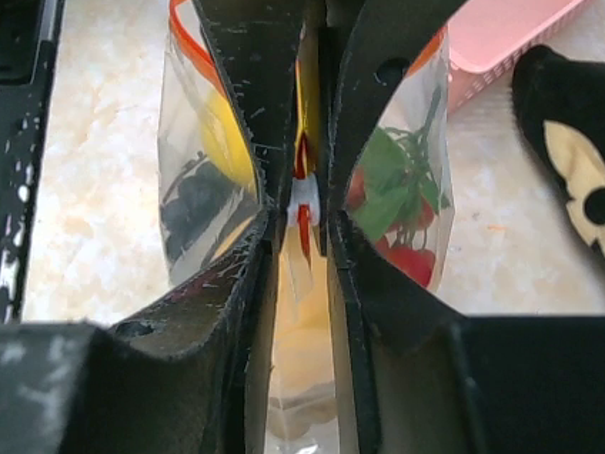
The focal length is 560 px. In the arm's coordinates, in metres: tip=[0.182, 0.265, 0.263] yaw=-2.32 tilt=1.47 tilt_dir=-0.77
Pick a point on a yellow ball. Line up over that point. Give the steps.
Yellow ball: at (221, 134)
Spot straight below the gripper: (304, 221)
Gap right in the image ≈ -0.023 m
Gap up in the image ≈ 0.055 m
Image right, in the arm's axes = (cos(yaw), sin(yaw)) = (cos(-2.32), sin(-2.32)) = (-0.681, -0.732)
Image up, in the arm's axes = (-sin(yaw), cos(yaw)) = (0.732, -0.681)
Move = gap right × image right + gap up × image up = -0.023 × (-0.681, -0.732) + 0.055 × (0.732, -0.681) = (0.056, -0.021) m
Target = tip + move = (0.182, 0.265) + (0.056, -0.021) = (0.238, 0.244) m
Length of the move = √(0.056² + (-0.021)²) = 0.060 m
Lined up before moving (within 0.02 m)? 0.060 ≥ 0.02, so no
